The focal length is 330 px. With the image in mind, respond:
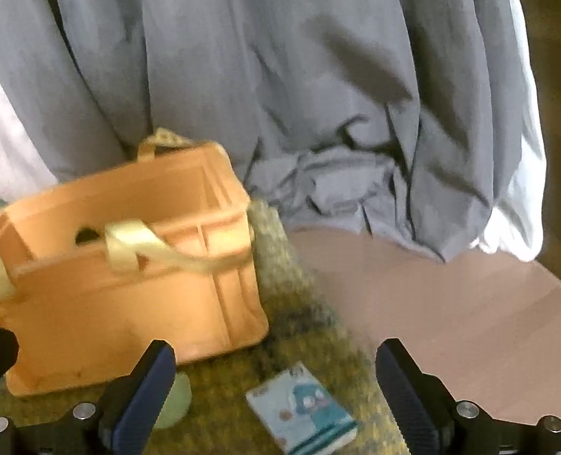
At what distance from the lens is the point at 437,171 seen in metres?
0.370

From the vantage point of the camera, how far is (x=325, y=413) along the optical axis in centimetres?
19.6

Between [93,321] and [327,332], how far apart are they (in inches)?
8.26

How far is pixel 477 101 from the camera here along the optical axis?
0.276m

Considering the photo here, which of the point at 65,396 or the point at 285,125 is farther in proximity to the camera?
the point at 285,125

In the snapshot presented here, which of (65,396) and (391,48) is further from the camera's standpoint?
(391,48)

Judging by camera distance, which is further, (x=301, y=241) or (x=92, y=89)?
(x=301, y=241)

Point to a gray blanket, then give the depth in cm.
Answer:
[217,48], 32.5 cm

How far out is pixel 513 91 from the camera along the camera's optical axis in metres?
0.280

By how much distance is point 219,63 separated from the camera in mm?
336

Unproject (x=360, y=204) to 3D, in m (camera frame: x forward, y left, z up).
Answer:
(0.451, -0.113, 0.034)

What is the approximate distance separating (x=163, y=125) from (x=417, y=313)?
1.176ft

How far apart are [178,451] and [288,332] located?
15.0 centimetres

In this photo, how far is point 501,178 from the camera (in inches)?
13.18

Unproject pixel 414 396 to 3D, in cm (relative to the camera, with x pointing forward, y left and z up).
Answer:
(7.4, -3.6, -4.5)

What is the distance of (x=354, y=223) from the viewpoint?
1.473 feet

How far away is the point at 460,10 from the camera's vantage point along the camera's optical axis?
0.759ft

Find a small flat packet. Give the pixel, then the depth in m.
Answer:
(305, 421), 0.192 m

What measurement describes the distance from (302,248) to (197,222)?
0.238 m
